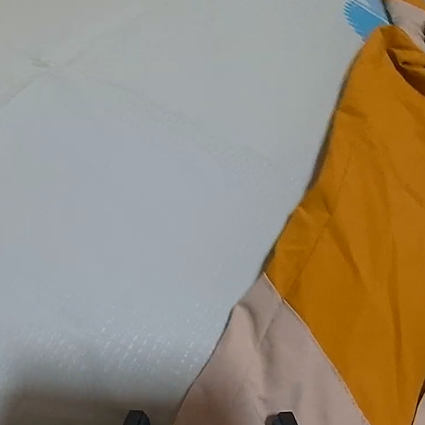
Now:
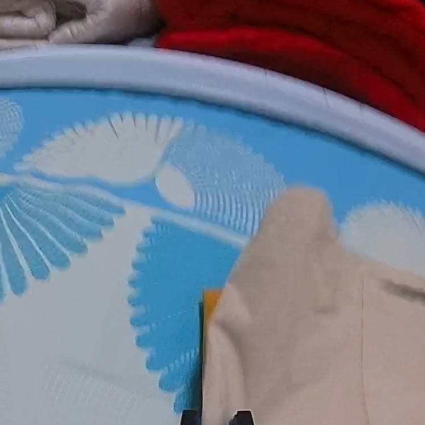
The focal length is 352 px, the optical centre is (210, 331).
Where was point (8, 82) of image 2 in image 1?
out of view
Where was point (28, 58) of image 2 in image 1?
out of view
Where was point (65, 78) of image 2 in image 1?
out of view
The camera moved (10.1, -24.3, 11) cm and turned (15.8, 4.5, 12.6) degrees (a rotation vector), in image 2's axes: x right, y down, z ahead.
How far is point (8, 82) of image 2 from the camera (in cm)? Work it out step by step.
Match in image 1: out of view, so can't triangulate
Depth by eye ≈ 31.2 cm
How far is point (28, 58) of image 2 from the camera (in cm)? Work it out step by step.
Match in image 1: out of view, so can't triangulate
Depth by eye ≈ 31.6 cm
